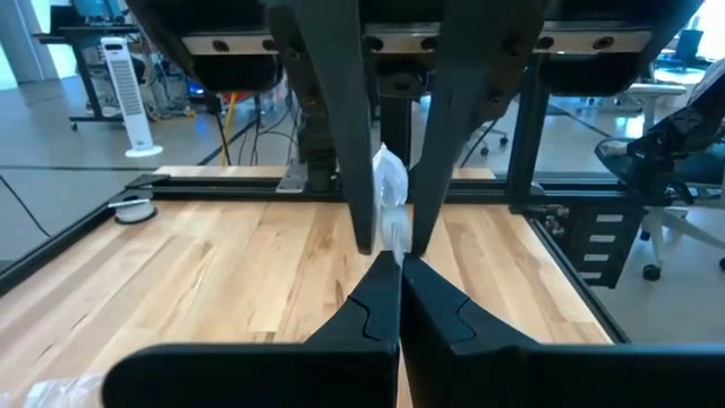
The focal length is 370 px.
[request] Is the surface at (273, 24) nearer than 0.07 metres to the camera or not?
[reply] no
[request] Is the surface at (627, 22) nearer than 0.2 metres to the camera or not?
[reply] yes
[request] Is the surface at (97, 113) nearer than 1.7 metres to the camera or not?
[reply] no
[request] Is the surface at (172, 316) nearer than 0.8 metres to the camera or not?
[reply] yes
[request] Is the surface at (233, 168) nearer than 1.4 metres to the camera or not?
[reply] yes
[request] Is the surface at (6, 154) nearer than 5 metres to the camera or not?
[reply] yes
